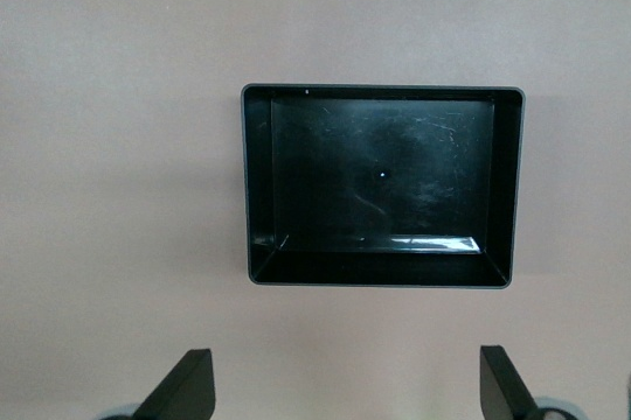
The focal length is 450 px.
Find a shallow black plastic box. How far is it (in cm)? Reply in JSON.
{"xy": [380, 184], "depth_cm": 63.4}
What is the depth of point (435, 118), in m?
0.614
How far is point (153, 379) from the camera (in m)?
0.699
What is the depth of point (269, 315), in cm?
67.5
